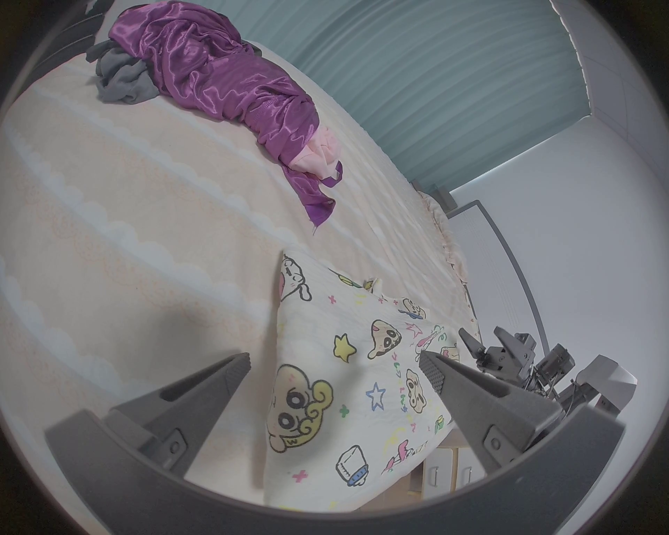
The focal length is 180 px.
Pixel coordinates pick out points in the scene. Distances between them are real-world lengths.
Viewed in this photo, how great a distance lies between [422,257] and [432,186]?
1.568 metres

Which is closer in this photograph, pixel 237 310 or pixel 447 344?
pixel 237 310

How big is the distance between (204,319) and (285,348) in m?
0.056

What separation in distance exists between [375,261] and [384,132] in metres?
1.466

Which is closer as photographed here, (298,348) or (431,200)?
(298,348)

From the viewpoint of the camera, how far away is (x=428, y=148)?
1.287 meters

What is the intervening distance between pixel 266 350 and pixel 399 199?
2.176ft

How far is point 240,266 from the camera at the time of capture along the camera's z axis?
129mm

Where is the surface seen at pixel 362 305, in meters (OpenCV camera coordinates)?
(0.025, 0.032, 0.152)

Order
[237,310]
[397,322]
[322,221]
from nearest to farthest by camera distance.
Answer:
[237,310], [397,322], [322,221]

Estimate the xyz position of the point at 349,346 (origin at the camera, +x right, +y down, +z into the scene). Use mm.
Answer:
(11, 54, 118)

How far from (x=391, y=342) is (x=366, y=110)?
1.575 meters

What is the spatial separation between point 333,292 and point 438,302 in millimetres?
475

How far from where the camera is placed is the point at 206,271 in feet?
0.359

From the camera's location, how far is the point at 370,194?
40.5 centimetres

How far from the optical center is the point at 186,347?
8.3 centimetres

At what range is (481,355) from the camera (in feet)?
0.805

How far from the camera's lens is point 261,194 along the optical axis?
17.2 cm

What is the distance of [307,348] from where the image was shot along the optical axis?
9.9 centimetres

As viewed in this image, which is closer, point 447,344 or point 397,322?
point 397,322

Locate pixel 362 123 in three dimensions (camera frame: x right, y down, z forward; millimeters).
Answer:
(231, -1130, 1170)

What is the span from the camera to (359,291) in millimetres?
160

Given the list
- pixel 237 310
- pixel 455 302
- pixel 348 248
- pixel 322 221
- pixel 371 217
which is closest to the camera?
pixel 237 310
